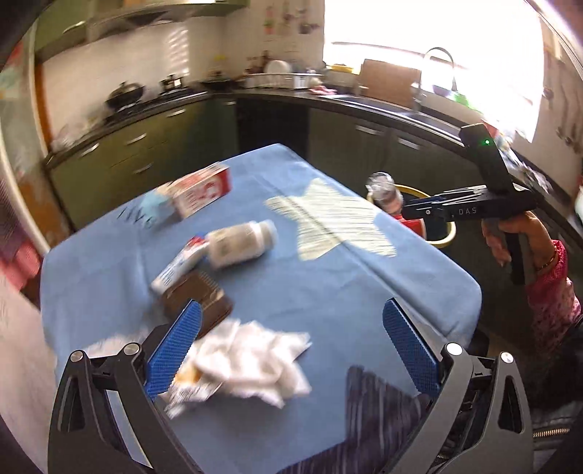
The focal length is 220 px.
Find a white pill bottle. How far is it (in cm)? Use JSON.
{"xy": [241, 242], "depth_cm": 27.6}
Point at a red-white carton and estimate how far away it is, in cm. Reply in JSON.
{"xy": [203, 186], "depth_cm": 36.4}
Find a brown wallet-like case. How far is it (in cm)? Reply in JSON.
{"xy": [197, 287], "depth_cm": 23.7}
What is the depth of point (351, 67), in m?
1.108
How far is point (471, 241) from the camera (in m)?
0.702
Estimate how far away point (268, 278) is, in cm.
28.4
